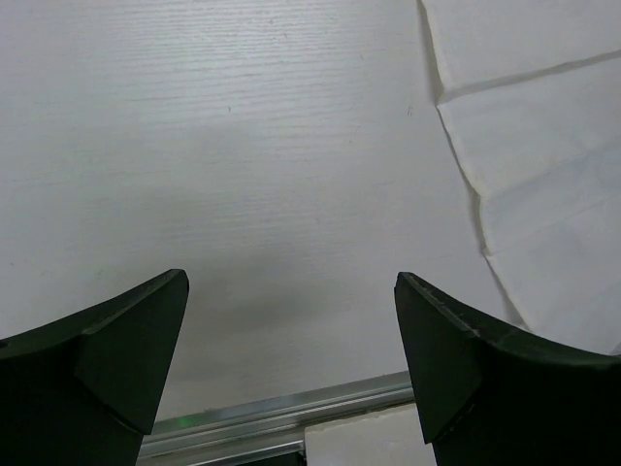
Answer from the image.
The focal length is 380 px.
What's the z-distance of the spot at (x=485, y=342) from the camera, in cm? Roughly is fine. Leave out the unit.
8
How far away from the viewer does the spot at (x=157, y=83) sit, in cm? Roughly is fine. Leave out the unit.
22
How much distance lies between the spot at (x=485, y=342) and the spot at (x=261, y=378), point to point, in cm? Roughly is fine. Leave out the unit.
23
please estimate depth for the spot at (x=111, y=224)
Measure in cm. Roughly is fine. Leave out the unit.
24
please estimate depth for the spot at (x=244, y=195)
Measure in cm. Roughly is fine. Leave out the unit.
25
